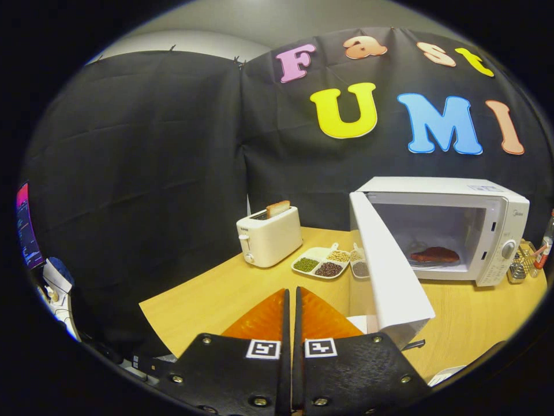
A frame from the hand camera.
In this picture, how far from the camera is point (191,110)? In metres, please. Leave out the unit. 0.767
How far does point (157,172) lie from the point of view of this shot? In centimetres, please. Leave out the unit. 71.0
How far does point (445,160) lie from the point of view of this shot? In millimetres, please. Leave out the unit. 491
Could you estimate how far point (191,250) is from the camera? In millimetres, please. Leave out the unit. 845
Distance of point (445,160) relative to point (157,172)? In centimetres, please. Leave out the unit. 119.5
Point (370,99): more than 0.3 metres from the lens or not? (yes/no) yes
